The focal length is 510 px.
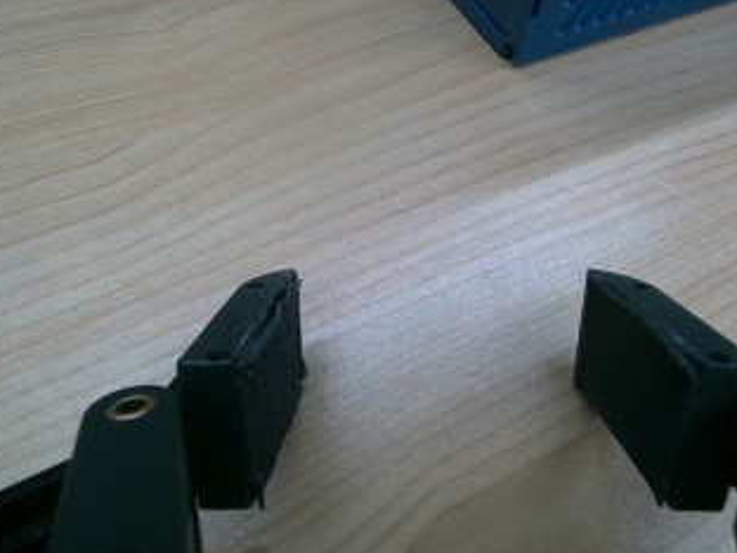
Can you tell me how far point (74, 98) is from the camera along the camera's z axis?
6.03 inches

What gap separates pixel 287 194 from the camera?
13.2 cm

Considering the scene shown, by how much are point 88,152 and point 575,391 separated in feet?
0.45

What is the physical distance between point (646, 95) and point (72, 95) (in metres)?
0.17

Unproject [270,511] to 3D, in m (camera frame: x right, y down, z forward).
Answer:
(-0.018, 0.043, 0.094)

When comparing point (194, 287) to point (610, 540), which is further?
point (194, 287)

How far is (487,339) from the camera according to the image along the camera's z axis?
11.0 centimetres

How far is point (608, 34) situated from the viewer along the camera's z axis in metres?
0.16

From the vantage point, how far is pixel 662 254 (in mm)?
119

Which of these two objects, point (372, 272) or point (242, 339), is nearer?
point (242, 339)

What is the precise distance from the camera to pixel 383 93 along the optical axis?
0.15m

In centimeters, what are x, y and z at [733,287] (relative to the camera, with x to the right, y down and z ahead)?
(8.4, 0.2, 11.4)

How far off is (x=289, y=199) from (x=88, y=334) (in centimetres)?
5.5

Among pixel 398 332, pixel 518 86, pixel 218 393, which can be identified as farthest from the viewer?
pixel 518 86

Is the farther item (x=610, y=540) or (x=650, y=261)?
(x=650, y=261)

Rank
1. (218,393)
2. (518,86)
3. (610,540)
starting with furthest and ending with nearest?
(518,86) → (610,540) → (218,393)

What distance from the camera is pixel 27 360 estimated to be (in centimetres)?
11.1

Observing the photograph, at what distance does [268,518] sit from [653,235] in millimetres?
107

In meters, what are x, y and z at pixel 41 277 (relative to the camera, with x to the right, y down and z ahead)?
(-0.076, 0.000, 0.122)

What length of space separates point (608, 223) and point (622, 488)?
62mm

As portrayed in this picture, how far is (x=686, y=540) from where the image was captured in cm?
8.8

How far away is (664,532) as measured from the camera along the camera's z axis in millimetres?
89

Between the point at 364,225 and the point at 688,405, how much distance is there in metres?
0.08
